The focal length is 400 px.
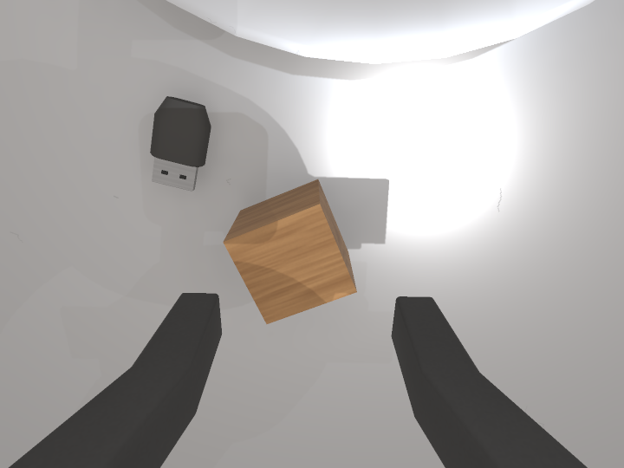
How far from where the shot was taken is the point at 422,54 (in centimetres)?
11.0

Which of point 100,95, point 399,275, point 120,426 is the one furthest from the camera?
point 399,275

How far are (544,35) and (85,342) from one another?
20.4 centimetres

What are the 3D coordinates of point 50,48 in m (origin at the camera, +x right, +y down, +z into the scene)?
(-0.083, -0.059, 0.127)

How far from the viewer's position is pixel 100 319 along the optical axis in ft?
0.534

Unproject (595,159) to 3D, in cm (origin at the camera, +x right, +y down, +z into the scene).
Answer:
(9.9, -2.6, 14.0)

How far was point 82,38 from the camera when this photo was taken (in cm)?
12.6

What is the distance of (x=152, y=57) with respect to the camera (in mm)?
128

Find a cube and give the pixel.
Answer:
(290, 253)

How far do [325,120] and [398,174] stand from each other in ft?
0.105

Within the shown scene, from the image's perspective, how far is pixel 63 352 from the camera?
0.553ft

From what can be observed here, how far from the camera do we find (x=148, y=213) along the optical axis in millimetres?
147

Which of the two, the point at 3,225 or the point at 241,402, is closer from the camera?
the point at 3,225

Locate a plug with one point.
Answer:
(179, 142)

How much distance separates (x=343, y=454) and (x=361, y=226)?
115 mm

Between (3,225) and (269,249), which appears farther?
(3,225)

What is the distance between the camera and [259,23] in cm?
10.7

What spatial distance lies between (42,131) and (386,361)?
157 mm

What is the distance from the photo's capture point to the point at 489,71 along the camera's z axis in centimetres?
12.9
